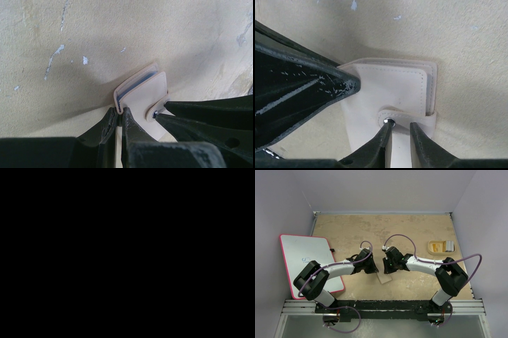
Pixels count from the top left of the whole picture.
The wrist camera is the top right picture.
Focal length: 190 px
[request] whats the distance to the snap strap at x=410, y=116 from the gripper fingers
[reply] 0.011 m
